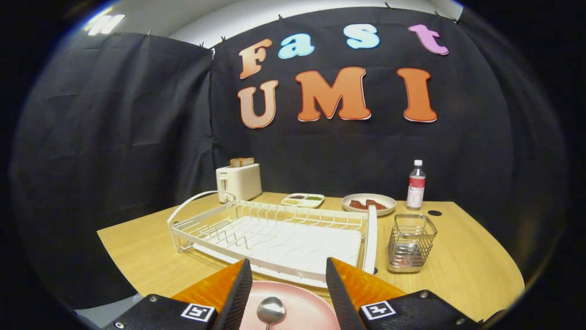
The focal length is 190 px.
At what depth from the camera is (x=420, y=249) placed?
25.7 centimetres

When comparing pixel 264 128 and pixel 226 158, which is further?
pixel 226 158

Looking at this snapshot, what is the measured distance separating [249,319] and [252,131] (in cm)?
100.6

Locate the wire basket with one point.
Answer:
(411, 242)

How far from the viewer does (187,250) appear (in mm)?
347

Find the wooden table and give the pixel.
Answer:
(469, 269)

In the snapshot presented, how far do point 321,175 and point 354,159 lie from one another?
0.601ft

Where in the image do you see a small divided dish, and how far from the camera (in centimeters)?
(303,199), 77.6 centimeters

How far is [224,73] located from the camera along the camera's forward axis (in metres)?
1.101

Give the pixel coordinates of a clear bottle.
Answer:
[416, 185]

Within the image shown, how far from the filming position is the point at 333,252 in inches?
13.99

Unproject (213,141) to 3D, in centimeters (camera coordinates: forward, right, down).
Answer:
(114.3, -50.1, -18.2)

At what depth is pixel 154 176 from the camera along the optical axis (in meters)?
0.855

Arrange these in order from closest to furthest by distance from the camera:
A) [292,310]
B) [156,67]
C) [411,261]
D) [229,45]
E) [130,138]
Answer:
[292,310]
[411,261]
[130,138]
[156,67]
[229,45]

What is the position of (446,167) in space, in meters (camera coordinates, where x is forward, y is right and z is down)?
(0.670, 0.702, -0.009)

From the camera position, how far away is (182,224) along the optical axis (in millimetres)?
349

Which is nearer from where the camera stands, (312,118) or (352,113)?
(352,113)

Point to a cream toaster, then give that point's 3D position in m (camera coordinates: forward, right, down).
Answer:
(238, 181), at (0.689, -0.201, 0.066)

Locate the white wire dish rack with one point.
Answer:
(269, 236)

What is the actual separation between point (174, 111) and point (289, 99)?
67.3cm

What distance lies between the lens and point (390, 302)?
5.8 centimetres

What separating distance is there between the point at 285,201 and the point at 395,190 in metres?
0.501

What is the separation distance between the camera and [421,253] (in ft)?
0.835
